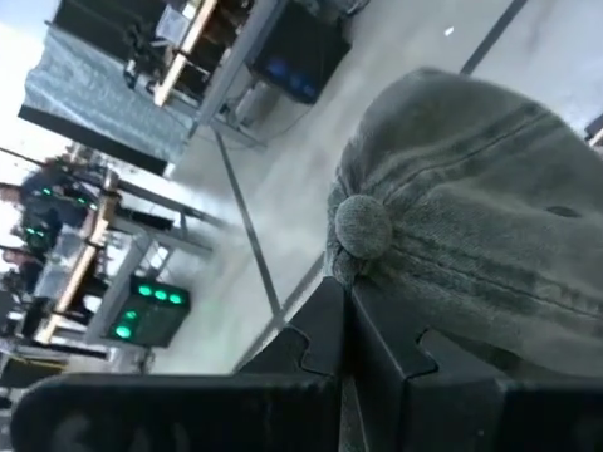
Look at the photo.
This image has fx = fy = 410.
pixel <596, 318> depth:
0.11 m
distance camera to pixel <147, 145>:
4.60 m
estimated depth of pixel <5, 330>:
3.44 m
nearer item, pixel <11, 225> vs pixel <278, 45>:
Pixel <278, 45>
pixel <423, 33> z distance from camera:
1.98 m
